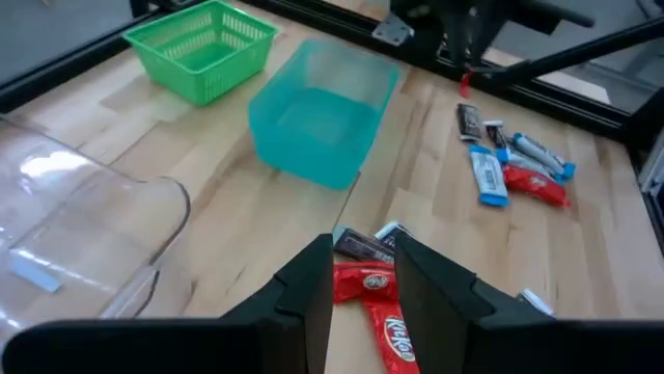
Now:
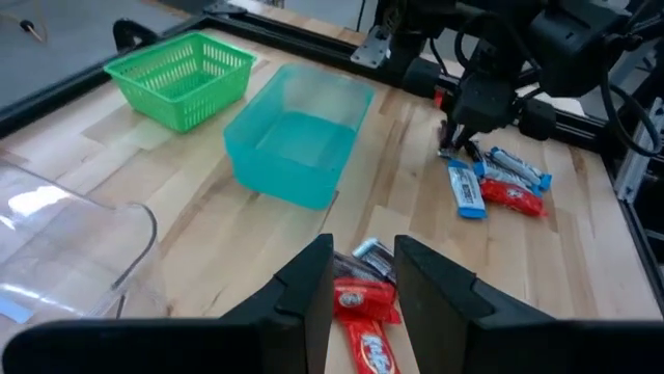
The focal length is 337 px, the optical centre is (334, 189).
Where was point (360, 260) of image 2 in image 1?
[382, 242]
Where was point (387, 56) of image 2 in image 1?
[410, 34]
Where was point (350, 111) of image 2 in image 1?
[371, 90]
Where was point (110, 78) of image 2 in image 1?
[129, 46]
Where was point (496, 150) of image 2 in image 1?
[519, 136]
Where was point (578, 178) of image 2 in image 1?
[601, 168]
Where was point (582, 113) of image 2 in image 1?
[607, 100]
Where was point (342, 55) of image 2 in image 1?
[364, 31]
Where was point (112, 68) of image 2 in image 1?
[131, 35]
